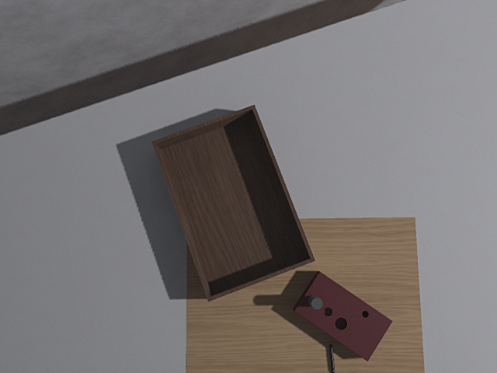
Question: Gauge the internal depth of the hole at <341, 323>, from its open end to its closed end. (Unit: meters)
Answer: 0.011 metres

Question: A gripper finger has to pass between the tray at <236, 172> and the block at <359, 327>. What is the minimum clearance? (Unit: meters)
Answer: 0.016 metres

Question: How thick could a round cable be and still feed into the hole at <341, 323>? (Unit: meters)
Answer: 0.015 metres

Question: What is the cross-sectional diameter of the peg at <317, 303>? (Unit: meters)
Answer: 0.014 metres

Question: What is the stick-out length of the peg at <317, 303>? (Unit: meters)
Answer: 0.030 metres

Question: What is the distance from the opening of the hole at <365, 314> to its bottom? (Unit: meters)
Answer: 0.015 metres

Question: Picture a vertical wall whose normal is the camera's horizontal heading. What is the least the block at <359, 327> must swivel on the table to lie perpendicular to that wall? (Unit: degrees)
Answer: 60°

